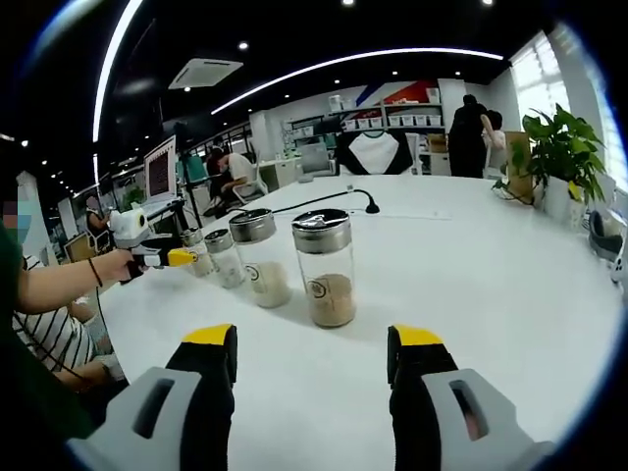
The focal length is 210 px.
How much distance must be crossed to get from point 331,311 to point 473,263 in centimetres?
24.6

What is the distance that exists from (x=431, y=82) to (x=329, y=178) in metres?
4.72

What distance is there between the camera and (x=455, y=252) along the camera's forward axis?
0.29 metres

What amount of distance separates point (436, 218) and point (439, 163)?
2.34 m

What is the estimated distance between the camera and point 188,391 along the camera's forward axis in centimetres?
4.6

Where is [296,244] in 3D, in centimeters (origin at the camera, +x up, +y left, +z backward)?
(-0.8, 1.3, -18.2)

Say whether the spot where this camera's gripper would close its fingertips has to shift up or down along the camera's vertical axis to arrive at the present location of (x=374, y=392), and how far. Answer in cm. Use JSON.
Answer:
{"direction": "down", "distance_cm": 7.9}

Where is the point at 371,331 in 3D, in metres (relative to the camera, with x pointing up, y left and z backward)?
(-0.103, -0.064, -0.199)

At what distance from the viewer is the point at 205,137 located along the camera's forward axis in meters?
1.70

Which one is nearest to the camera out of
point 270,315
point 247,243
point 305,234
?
point 305,234

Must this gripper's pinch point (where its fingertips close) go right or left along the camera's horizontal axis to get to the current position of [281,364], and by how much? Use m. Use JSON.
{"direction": "left", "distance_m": 0.042}

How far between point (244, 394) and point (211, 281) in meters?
0.24

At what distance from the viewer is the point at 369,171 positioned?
1176 mm

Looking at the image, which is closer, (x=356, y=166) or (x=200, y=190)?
(x=356, y=166)

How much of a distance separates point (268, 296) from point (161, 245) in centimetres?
24.5

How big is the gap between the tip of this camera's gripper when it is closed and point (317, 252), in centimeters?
6.2

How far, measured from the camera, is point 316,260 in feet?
0.58

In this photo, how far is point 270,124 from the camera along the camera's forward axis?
18.803 feet

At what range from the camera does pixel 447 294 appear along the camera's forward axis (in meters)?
0.22

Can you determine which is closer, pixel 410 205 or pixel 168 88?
pixel 410 205

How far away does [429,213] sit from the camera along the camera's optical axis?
459 mm

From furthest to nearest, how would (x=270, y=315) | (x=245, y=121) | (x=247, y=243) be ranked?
(x=245, y=121) > (x=270, y=315) > (x=247, y=243)

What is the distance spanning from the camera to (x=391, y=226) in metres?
0.43

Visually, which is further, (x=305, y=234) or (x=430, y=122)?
(x=430, y=122)

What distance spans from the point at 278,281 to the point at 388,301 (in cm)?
13.9

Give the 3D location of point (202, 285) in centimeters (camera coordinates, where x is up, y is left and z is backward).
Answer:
(-9.0, 19.6, -32.8)

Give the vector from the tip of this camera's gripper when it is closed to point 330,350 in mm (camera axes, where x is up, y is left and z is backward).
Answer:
(-62, -7, -59)
